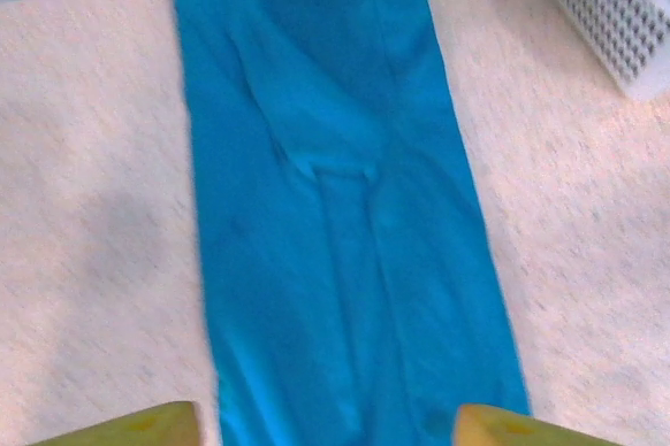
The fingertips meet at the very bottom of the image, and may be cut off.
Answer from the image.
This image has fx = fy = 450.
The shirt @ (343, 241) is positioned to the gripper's right.
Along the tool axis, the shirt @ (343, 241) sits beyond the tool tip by 274 mm.
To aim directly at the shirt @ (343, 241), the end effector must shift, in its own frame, down.
